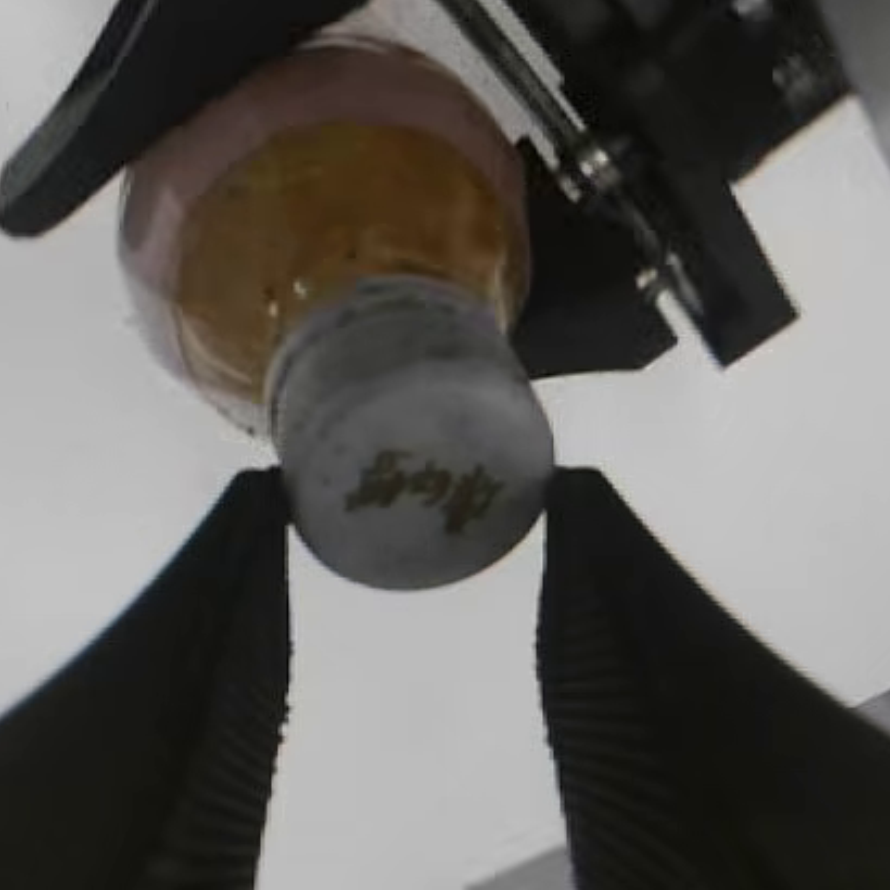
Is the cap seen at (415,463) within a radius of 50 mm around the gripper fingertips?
Yes
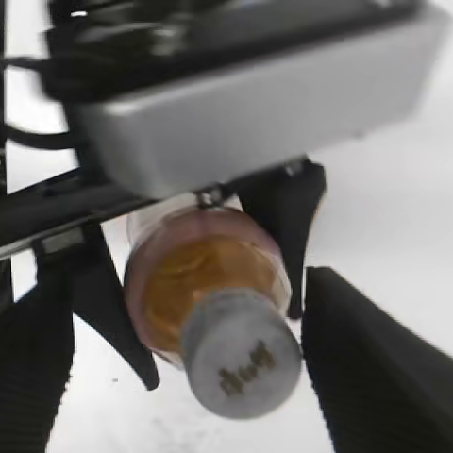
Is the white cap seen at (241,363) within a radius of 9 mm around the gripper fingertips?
No
